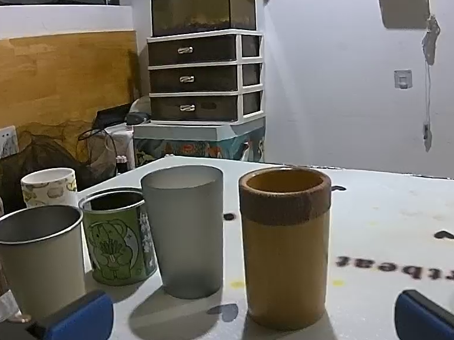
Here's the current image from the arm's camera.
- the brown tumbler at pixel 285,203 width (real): 6.5 centimetres.
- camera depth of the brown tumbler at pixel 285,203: 30.6 centimetres.
